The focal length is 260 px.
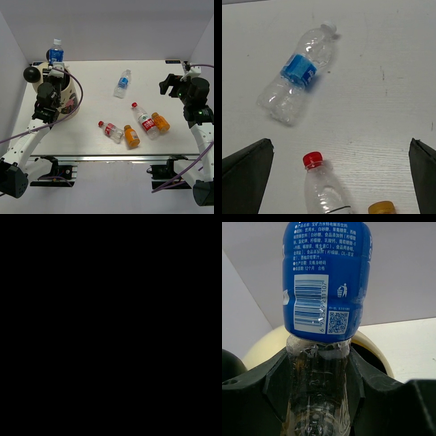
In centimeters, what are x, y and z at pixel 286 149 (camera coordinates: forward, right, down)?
(48.0, -7.7, 8.0)

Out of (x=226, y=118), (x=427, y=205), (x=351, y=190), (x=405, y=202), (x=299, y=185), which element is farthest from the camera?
(x=226, y=118)

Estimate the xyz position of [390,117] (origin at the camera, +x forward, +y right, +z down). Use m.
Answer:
(0.448, 0.110, 0.019)

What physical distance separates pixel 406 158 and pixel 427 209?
0.311 meters

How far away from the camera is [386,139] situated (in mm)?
434

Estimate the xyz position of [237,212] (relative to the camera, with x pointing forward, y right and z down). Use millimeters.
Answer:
(105, -37, 43)

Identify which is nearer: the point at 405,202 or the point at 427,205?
the point at 427,205

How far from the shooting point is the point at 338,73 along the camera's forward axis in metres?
0.518

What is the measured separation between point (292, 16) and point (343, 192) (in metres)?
0.429

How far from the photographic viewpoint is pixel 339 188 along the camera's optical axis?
0.391m

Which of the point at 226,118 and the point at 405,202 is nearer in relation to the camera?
the point at 405,202

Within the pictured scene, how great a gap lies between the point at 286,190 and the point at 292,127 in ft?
0.382

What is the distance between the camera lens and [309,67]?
493 millimetres

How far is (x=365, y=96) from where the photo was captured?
47.9 centimetres

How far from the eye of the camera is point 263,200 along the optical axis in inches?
17.78

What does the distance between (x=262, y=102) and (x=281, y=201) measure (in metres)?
0.205

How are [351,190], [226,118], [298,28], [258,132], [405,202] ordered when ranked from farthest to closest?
[298,28]
[226,118]
[258,132]
[351,190]
[405,202]

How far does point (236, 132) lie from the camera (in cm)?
52.9

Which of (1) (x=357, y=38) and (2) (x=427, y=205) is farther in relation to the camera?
(1) (x=357, y=38)

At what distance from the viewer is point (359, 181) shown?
0.417 meters

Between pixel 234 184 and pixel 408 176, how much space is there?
13.68 inches

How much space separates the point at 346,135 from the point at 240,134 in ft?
0.712

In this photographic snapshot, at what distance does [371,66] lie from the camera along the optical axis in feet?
1.650
